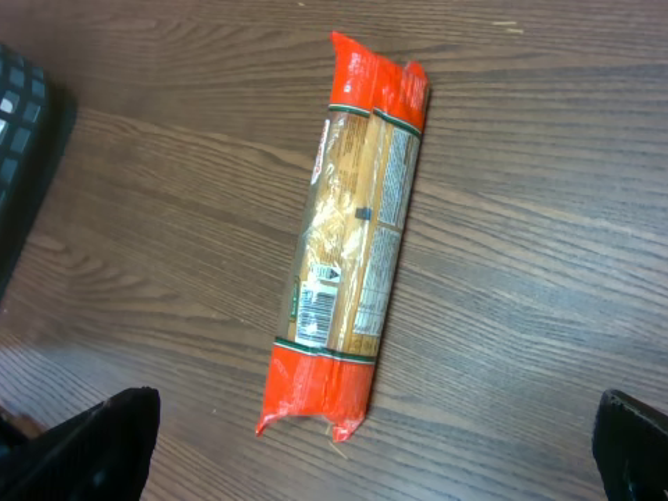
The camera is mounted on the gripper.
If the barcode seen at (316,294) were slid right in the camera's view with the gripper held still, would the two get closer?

yes

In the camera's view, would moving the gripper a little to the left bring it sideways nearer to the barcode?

yes

